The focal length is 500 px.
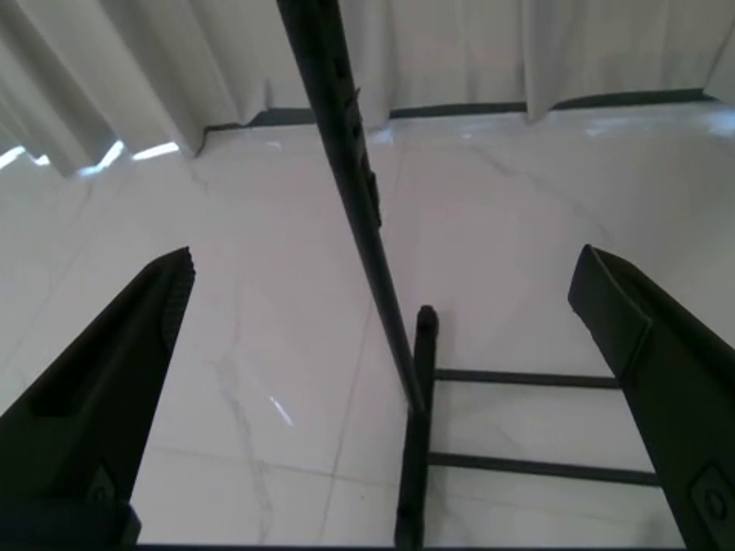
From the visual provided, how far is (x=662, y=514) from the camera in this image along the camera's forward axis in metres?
0.687

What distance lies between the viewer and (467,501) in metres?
0.747

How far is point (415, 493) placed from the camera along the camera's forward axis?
0.738 m

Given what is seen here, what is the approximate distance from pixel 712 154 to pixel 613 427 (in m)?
0.668

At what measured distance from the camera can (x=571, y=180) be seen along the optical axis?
3.606ft

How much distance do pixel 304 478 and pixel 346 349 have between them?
0.795ft

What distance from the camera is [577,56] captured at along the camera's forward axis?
3.746 ft

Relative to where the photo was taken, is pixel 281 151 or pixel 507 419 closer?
pixel 507 419

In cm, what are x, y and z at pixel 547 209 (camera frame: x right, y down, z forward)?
(37.6, -13.8, 106.1)

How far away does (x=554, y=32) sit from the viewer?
1.092 m

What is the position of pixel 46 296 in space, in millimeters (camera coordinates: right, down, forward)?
(-788, 53, 1180)

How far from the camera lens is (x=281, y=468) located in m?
0.824

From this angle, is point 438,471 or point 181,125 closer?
point 438,471

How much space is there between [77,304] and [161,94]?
0.579 m

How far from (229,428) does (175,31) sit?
3.208 feet

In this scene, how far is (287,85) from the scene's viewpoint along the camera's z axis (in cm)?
133.1

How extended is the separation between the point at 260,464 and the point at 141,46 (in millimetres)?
1023

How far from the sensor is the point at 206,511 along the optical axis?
80.2 centimetres

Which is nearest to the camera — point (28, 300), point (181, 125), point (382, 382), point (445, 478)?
point (445, 478)

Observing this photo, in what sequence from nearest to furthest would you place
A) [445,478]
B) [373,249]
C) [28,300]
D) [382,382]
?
[373,249]
[445,478]
[382,382]
[28,300]

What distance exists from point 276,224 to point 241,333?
29.7 centimetres

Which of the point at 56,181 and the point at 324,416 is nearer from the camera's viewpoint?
the point at 324,416

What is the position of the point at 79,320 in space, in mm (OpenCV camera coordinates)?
(-664, 103, 1111)
